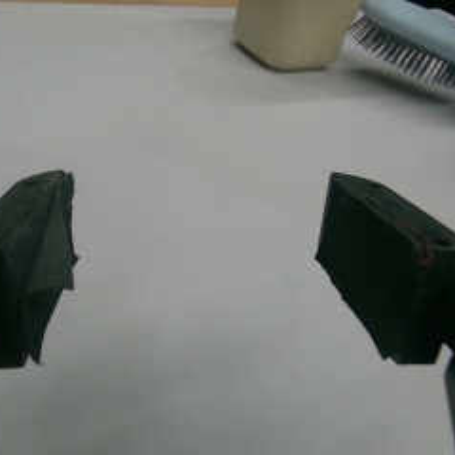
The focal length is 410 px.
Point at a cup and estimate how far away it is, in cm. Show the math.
Pixel: (294, 31)
Edge pixels: (234, 36), (345, 36)
Size in the image = 345 − 234 = 111 px
Actual size ≈ 9.4 cm
Distance = focal length × actual size ÷ size in the image = 410 × 9.4 ÷ 111 = 34.7 cm
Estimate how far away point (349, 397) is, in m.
0.140
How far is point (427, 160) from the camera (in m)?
0.282
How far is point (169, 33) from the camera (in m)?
0.380
